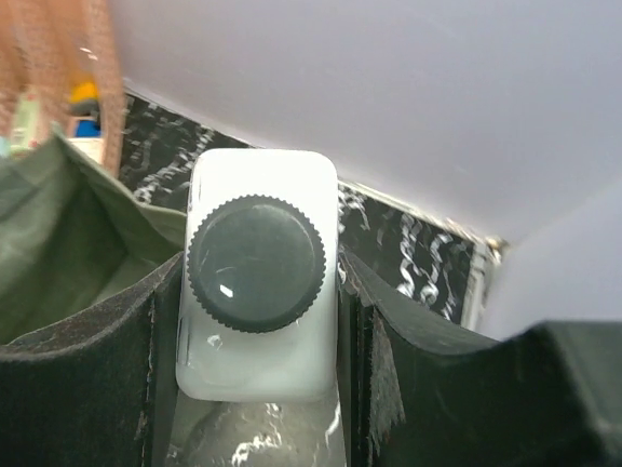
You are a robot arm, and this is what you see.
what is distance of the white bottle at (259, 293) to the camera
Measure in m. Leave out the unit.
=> 0.105
